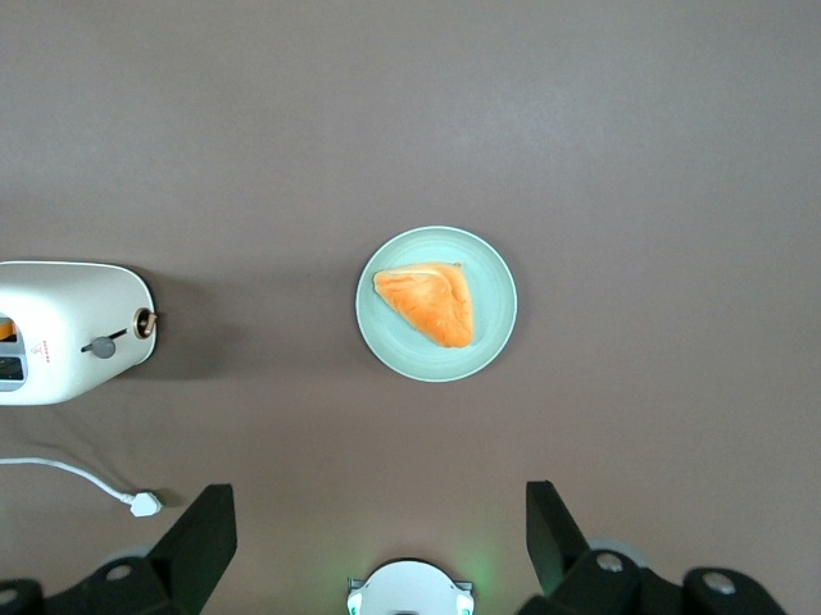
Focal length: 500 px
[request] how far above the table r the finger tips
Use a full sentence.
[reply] To bring its tips level with the table, the hand must descend 19.1 inches.
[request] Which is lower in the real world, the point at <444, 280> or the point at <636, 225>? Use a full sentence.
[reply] The one that's lower is the point at <636, 225>.
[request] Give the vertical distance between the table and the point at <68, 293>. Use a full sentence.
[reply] The point at <68, 293> is 4.8 inches above the table.
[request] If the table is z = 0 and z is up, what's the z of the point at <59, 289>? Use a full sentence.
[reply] Relative to the table, the height of the point at <59, 289> is 5.0 inches.
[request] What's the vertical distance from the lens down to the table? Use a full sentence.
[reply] The lens's height over the table is 24.5 inches.
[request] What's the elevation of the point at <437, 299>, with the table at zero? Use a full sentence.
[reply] Relative to the table, the height of the point at <437, 299> is 1.5 inches.
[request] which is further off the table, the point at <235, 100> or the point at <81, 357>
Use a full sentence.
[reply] Of the point at <235, 100> and the point at <81, 357>, the point at <81, 357> is higher.
